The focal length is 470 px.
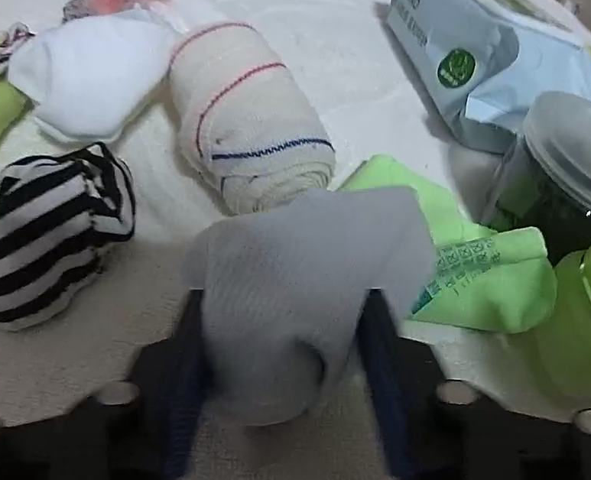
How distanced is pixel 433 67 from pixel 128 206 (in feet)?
0.607

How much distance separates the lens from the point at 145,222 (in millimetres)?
164

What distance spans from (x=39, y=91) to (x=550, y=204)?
202 mm

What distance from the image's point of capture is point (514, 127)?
0.203 meters

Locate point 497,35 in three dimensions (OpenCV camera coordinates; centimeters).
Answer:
(10.1, -9.8, 20.1)

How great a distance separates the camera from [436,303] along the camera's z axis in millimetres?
154

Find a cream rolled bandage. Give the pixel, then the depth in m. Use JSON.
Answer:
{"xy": [252, 121], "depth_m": 0.150}

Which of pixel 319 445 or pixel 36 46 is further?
pixel 36 46

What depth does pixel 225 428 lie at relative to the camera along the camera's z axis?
0.126 meters

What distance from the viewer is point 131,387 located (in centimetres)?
8.2

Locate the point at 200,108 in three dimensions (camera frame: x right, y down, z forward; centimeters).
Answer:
(-3.3, -4.5, 15.6)

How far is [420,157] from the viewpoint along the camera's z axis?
0.220 m

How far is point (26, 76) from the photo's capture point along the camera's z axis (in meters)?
0.157

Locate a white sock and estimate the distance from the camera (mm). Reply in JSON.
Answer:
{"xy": [88, 79], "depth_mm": 154}

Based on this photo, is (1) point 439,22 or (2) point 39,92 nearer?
(2) point 39,92

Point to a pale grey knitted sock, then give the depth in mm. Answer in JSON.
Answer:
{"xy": [306, 258], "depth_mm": 112}

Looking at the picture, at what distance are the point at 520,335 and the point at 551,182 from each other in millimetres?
59

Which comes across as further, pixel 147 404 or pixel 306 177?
pixel 306 177

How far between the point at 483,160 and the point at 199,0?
0.574 feet

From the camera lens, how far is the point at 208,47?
0.166m
